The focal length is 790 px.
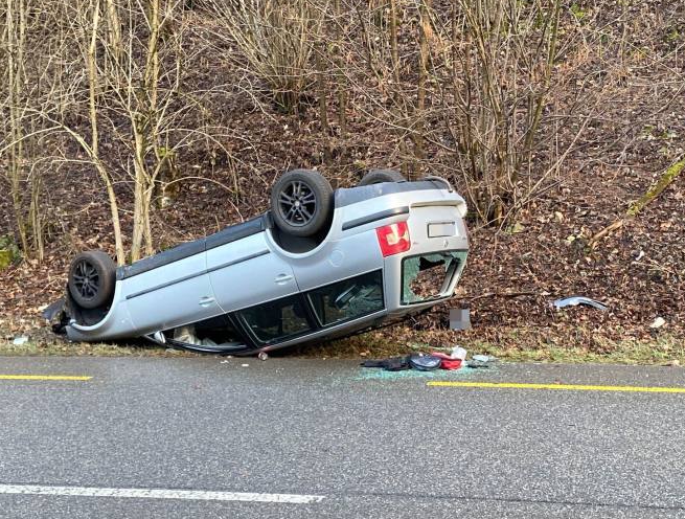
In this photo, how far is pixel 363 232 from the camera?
7.58 m

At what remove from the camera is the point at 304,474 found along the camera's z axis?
16.6ft

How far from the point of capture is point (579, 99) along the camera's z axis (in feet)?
42.5

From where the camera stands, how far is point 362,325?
8.18 meters

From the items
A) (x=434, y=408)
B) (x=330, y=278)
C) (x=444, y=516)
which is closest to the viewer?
(x=444, y=516)

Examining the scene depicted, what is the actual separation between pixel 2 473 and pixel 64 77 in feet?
37.8

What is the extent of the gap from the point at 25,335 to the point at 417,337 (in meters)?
5.34

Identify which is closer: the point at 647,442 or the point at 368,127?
the point at 647,442

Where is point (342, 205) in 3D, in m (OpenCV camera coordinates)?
(0.00, -0.52, 7.68)

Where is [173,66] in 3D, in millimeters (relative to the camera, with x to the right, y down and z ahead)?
(-3607, -4108, 16875)

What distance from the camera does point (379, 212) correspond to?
24.6ft

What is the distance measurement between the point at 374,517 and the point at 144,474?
1647mm

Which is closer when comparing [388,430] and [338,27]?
[388,430]

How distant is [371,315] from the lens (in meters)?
7.86

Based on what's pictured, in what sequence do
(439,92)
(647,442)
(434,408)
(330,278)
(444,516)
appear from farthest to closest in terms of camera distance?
1. (439,92)
2. (330,278)
3. (434,408)
4. (647,442)
5. (444,516)

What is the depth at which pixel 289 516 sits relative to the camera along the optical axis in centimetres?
441

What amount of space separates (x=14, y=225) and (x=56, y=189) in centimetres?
118

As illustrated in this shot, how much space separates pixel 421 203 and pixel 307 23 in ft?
26.6

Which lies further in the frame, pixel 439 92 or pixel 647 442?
pixel 439 92

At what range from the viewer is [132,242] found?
13788 mm

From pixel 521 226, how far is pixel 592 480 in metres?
7.73

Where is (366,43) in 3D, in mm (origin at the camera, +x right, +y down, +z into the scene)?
(377, -3382, 12436)

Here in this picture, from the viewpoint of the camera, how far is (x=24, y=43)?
14420 millimetres
